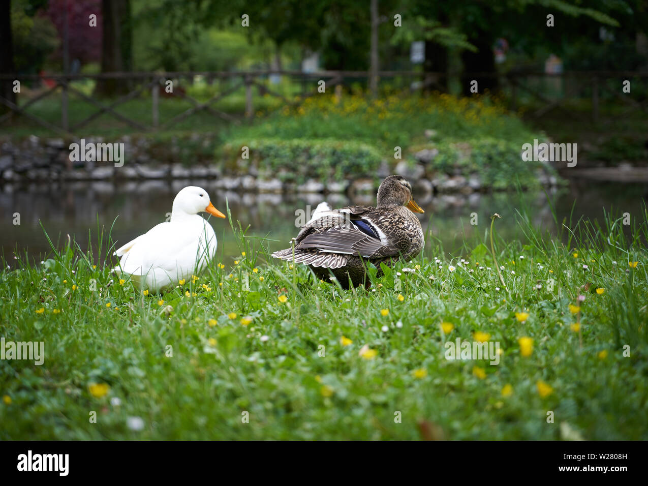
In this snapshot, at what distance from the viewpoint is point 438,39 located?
13.9 meters

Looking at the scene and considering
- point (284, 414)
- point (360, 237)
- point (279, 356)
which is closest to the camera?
point (284, 414)

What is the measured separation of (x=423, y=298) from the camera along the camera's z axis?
12.0ft

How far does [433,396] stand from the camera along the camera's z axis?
2.39 metres

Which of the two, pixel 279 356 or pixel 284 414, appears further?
pixel 279 356

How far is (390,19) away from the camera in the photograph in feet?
49.2

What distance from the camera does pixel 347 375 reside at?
2658 millimetres

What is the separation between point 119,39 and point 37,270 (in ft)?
63.4

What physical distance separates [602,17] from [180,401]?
14.1 m

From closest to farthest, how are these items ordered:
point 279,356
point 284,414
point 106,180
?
point 284,414 → point 279,356 → point 106,180

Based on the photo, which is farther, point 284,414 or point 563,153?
point 563,153

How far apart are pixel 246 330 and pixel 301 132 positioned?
1081cm

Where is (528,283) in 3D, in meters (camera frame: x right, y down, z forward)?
(1.33, 0.26, 3.98)

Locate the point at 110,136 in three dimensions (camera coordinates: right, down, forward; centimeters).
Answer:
(-575, -286, 1642)

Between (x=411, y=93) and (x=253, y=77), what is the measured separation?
4375 millimetres

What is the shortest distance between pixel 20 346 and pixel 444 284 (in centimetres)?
249

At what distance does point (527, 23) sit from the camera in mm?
15515

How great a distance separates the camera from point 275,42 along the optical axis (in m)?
19.7

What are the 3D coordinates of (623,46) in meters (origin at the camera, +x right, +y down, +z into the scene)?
(12.60, -8.25, 25.76)

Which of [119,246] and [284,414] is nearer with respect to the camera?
[284,414]

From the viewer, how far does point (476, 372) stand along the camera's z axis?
2.41 meters

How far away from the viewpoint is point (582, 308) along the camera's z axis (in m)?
3.34
